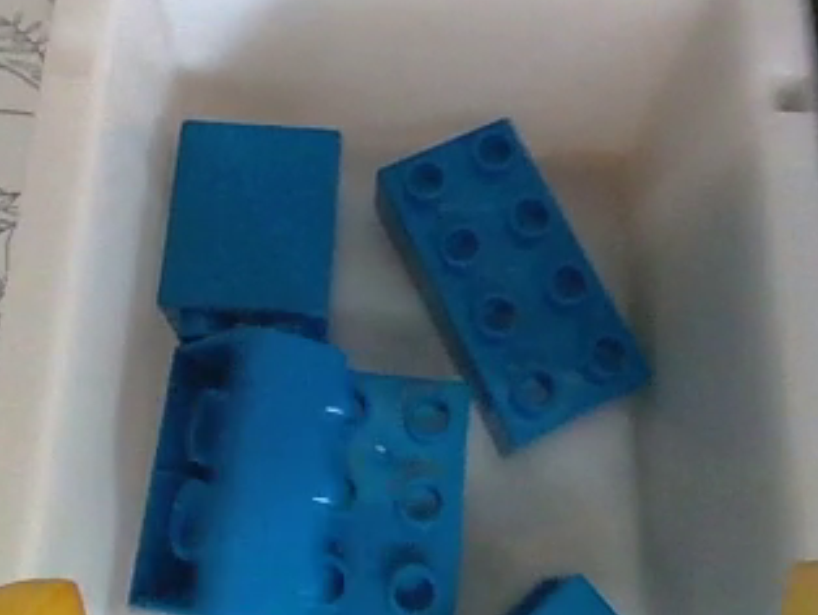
Operator: Would a gripper nudging the blue brick at (x=537, y=334) straight to the image's closest side edge push it left or right?
Robot: right
Operator: A vertical line starts at the photo's centre and slides sideways. To cross the white rectangular plastic bin at (x=642, y=35) before reaching a side edge, which way should it slide, right or left?
Robot: right
